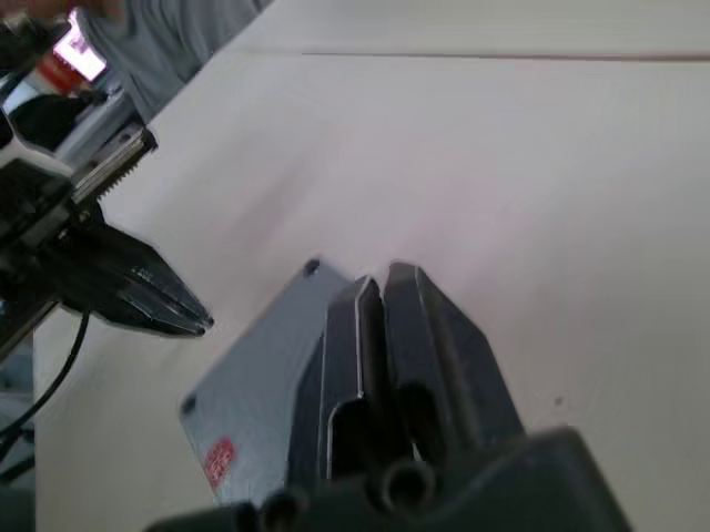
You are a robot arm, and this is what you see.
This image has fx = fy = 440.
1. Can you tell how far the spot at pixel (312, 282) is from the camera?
5.7 inches.
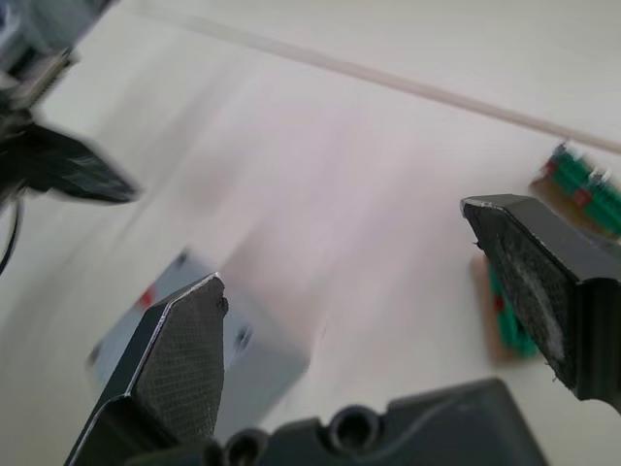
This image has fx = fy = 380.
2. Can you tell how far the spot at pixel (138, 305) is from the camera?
6.7 inches.
